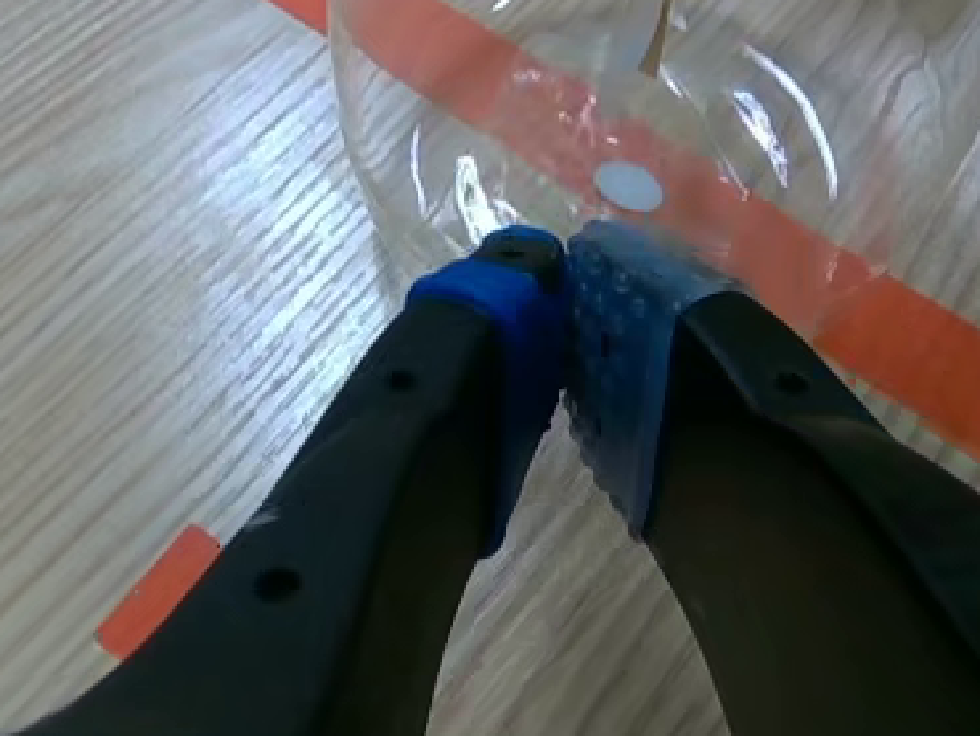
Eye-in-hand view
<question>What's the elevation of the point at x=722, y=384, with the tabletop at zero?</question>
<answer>Approximately 7 cm</answer>
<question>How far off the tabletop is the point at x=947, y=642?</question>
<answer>Approximately 8 cm</answer>
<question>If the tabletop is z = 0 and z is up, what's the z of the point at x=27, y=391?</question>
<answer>Approximately 0 cm</answer>
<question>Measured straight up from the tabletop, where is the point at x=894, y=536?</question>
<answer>Approximately 8 cm</answer>
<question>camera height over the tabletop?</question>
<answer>Approximately 15 cm</answer>
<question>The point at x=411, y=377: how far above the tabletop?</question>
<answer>Approximately 7 cm</answer>
